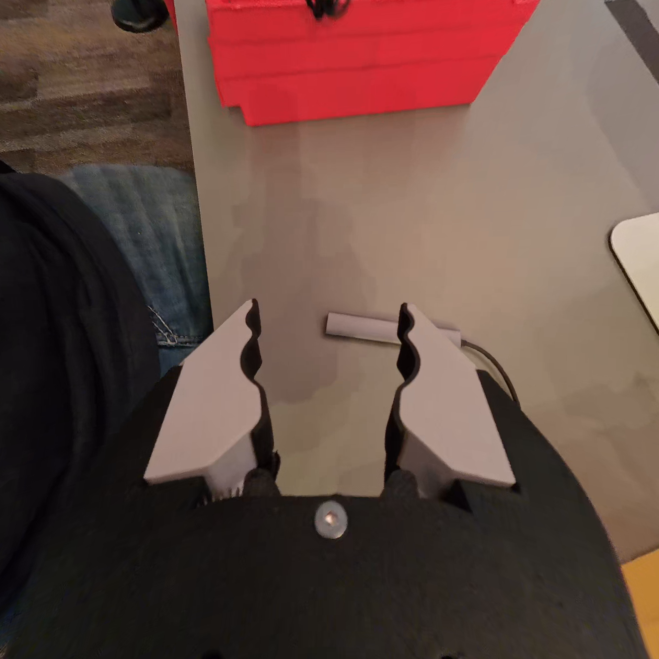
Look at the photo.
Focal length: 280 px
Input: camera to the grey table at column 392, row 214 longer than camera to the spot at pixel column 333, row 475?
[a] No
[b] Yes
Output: b
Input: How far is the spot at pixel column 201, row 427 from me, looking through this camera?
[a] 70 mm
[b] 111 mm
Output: a
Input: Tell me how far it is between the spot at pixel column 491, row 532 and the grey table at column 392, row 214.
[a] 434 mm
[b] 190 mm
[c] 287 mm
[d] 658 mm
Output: c
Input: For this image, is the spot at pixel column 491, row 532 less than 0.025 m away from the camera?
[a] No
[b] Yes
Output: a
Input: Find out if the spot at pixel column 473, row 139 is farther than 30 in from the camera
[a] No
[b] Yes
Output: a
